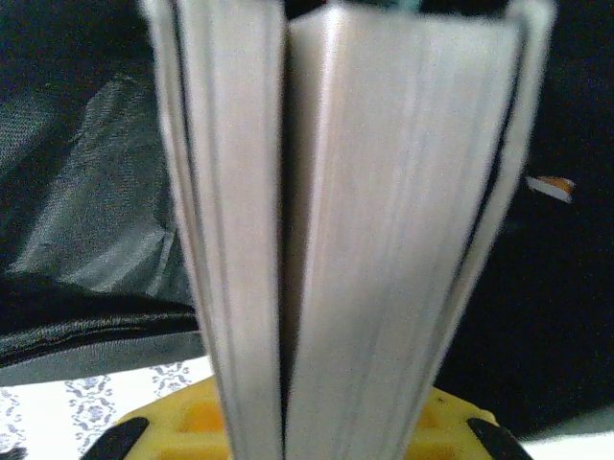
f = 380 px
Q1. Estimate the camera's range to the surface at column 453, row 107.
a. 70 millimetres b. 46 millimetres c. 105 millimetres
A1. b

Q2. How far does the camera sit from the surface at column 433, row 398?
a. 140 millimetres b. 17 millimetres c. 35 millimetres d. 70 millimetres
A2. d

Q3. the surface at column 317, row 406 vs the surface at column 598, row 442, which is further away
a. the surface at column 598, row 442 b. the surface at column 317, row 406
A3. a

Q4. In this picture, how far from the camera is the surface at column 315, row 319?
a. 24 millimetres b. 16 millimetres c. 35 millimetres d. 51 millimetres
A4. d

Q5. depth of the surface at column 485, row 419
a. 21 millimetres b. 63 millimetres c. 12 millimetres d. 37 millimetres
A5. b

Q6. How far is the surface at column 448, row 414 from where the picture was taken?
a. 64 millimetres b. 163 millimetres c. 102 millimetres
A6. a

